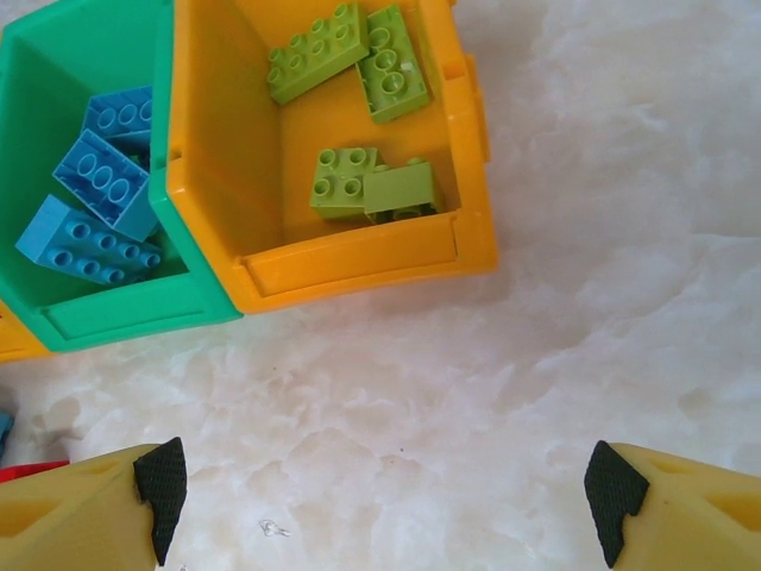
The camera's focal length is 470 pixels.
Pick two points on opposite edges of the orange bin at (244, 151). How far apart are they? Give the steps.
Real span ≈ 12.6 cm
Edge pixels: (168, 160), (487, 135)
Apparent span = √((487 − 168)² + (160 − 135)²) = 320 px
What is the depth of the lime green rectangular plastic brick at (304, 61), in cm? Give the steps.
Real span ≈ 6.2 cm
Edge pixels: (270, 84), (366, 21)
Apparent span = √((366 − 270)² + (84 − 21)²) = 115 px
Depth = focal length × real span ÷ apparent span = 470 × 6.2 ÷ 115 = 25.3 cm
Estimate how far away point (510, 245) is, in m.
0.217
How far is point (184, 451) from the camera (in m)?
0.252
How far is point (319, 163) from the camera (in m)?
0.229
